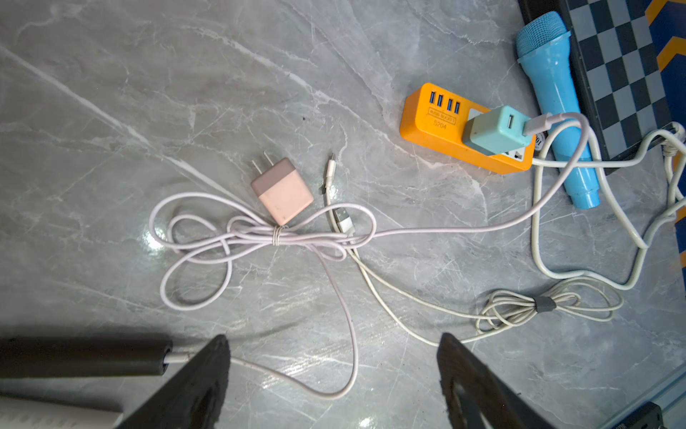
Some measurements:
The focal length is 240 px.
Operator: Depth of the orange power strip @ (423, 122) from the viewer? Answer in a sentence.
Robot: The picture puts the orange power strip @ (423, 122) at a depth of 24.7 cm.
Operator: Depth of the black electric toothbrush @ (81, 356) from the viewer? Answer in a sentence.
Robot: The picture puts the black electric toothbrush @ (81, 356) at a depth of 18.2 cm.
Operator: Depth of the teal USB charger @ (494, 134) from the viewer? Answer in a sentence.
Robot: The picture puts the teal USB charger @ (494, 134) at a depth of 22.2 cm.
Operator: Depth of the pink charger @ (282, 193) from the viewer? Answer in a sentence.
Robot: The picture puts the pink charger @ (282, 193) at a depth of 21.5 cm.
